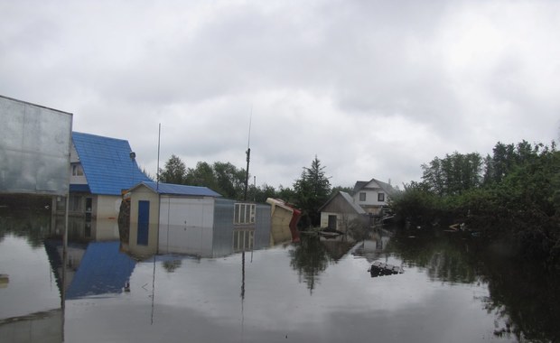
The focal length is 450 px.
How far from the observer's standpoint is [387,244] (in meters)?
29.1

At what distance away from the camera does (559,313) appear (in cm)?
1017

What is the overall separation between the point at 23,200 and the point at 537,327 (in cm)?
5037

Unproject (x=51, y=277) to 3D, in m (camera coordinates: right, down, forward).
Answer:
(-5.74, 2.66, 11.41)

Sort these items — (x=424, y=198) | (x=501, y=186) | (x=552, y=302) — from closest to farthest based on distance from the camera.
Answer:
(x=552, y=302) → (x=501, y=186) → (x=424, y=198)

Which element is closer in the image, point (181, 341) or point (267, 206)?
point (181, 341)

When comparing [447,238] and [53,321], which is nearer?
[53,321]

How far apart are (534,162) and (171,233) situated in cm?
2191

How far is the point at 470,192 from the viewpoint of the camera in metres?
56.1

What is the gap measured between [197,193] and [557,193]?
1024 inches

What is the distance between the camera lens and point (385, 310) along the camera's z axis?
9633 mm

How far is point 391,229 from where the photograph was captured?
4975 centimetres

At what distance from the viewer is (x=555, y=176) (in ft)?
65.9

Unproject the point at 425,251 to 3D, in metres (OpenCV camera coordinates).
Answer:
(7.78, 4.26, 24.25)

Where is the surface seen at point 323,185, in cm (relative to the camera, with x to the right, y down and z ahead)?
(522, 167, 5416)

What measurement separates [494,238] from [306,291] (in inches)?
664

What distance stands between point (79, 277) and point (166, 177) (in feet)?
173

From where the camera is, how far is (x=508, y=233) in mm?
22078

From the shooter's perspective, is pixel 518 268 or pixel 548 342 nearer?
pixel 548 342

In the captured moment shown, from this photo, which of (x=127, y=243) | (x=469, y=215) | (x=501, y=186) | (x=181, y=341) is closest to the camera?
(x=181, y=341)

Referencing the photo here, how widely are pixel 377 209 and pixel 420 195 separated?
16.8 metres

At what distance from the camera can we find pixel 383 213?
63.8 m

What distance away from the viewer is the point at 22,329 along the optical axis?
7.20m
